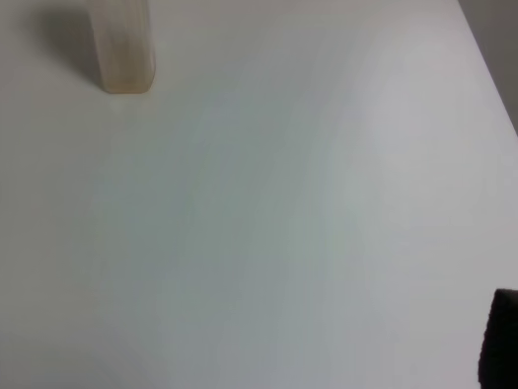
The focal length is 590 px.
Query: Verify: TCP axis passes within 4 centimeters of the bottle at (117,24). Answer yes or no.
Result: no
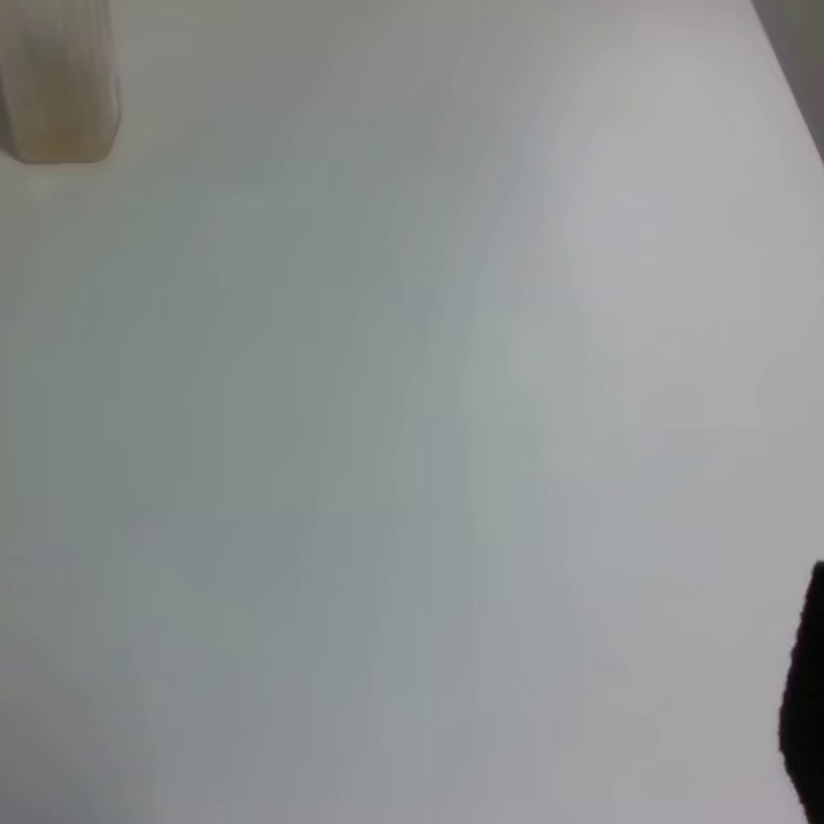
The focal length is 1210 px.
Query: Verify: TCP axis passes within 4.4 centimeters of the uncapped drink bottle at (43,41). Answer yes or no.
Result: no
